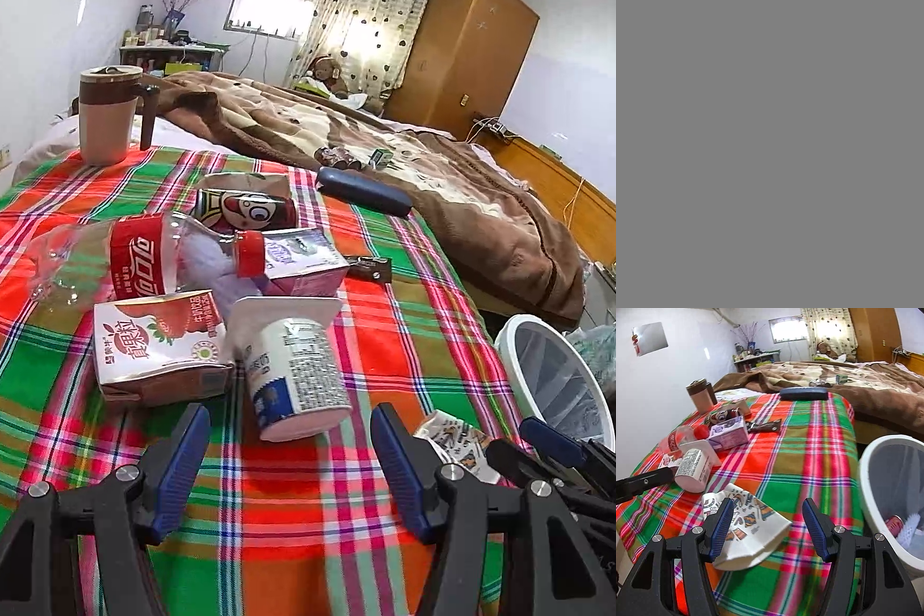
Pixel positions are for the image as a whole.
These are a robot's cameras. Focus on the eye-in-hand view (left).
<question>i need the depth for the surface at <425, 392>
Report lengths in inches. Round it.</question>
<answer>I'd say 9 in.</answer>
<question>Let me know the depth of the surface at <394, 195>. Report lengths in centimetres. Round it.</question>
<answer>The surface at <394, 195> sits about 45 cm away.</answer>
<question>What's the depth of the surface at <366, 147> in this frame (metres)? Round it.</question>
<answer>That's 1.04 m.</answer>
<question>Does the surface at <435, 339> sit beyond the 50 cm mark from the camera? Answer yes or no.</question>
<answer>No.</answer>
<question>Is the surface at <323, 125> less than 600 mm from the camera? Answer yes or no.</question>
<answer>No.</answer>
